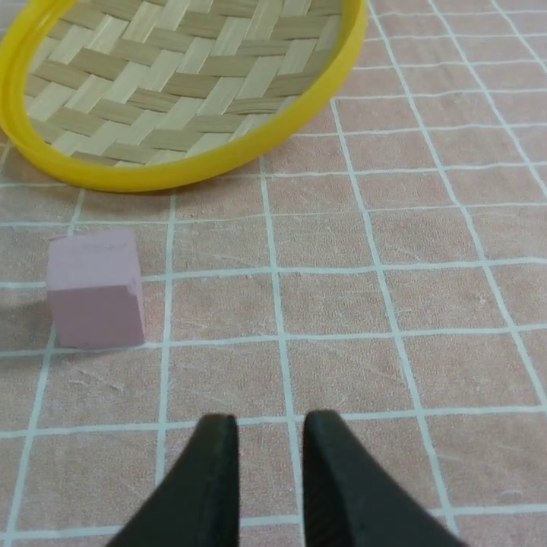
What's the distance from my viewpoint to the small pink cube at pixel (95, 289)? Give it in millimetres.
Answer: 262 millimetres
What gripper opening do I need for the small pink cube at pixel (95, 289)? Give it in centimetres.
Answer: 3.5 centimetres
